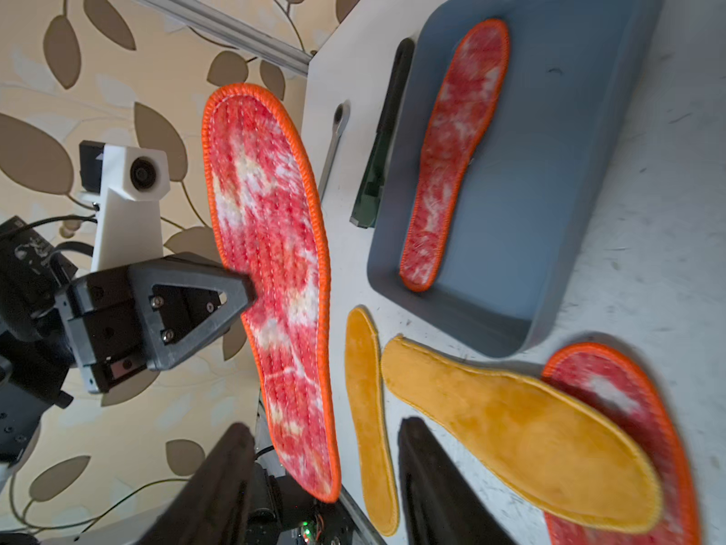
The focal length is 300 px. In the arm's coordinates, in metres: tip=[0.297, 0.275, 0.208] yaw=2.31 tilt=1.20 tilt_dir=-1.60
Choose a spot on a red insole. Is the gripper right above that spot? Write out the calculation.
Red insole: pixel (468, 95)
Spot straight below the gripper: (607, 399)
Error right in the picture ≈ -0.057 m
Error up in the picture ≈ 0.242 m
Picture right, in the arm's axes = (cos(yaw), sin(yaw)) = (cos(2.31), sin(2.31)) = (-0.674, 0.739)
Picture up, in the arm's axes = (-sin(yaw), cos(yaw)) = (-0.739, -0.674)
Move = error right × picture right + error up × picture up = -0.057 × (-0.674, 0.739) + 0.242 × (-0.739, -0.674) = (-0.140, -0.205) m
Target = tip + move = (0.297, 0.275) + (-0.140, -0.205) = (0.157, 0.070) m
Distance to move = √((-0.140)² + (-0.205)²) = 0.248 m
Lined up (within 0.02 m)? 0.248 ≥ 0.02, so no
